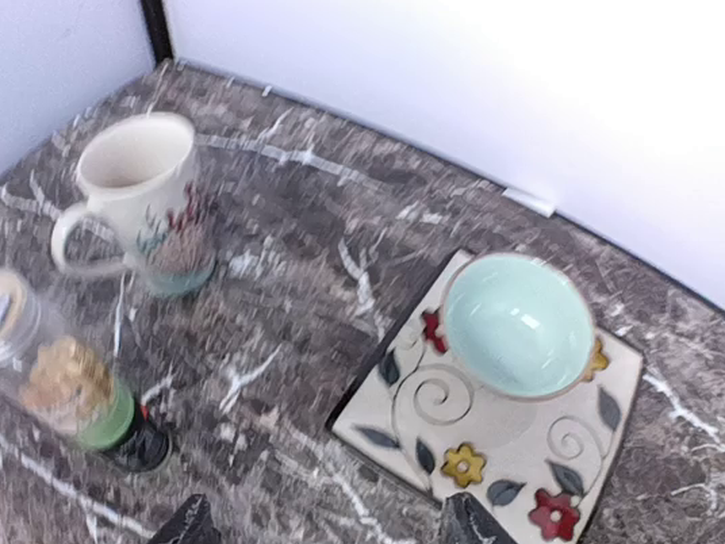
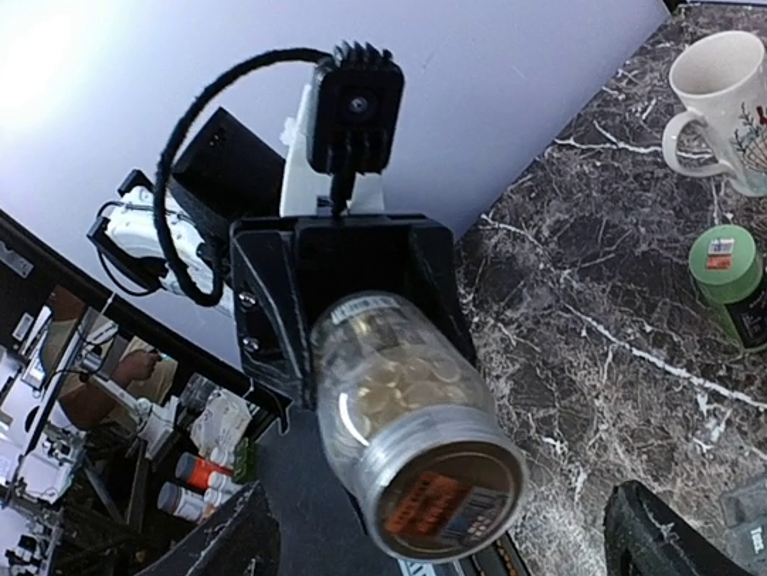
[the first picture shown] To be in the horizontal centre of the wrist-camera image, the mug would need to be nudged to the right.
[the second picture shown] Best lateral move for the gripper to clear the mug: left.
